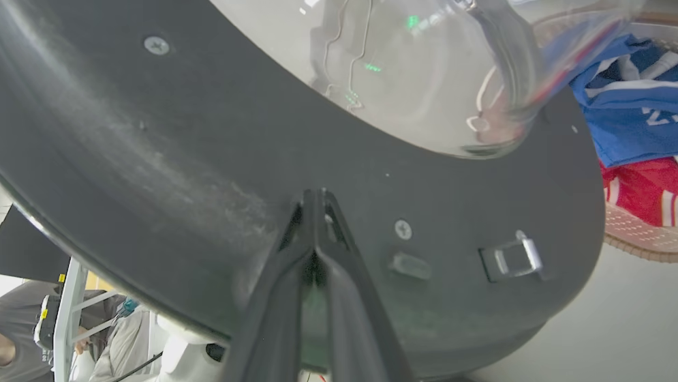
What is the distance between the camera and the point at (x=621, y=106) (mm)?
about 415 mm
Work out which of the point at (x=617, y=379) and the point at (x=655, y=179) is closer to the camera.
the point at (x=655, y=179)
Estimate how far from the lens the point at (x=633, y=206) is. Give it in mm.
about 435 mm
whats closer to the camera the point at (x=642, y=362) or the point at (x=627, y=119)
the point at (x=627, y=119)
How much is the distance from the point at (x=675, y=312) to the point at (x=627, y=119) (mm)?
about 264 mm
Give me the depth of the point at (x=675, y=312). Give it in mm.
about 454 mm
